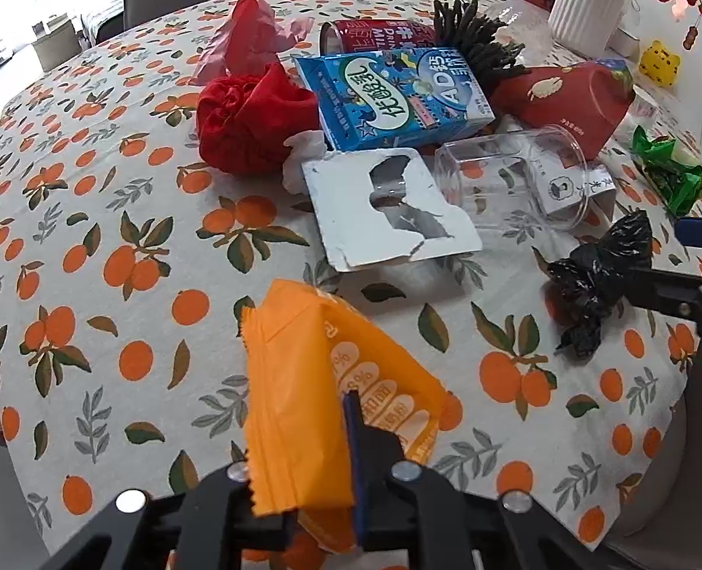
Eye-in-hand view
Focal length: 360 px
Tell me which of the red crumpled bag near (252,120) and the red can near (376,37) is more distant from the lens.
The red can.

Guess how far the surface at (161,83) is from the lens. No need to be exact.
287 mm.

How far into the scene is the orange snack wrapper near (323,390), counting from the camera? No need to be exact.
88 mm.

is the surface at (193,337) nearer to camera compared to the surface at (147,27)
Yes or no?
Yes.

distance camera the surface at (74,277)
No need to be exact.
174 mm.

what is distance of the surface at (248,150) to the camera
No need to be exact.
181 mm.

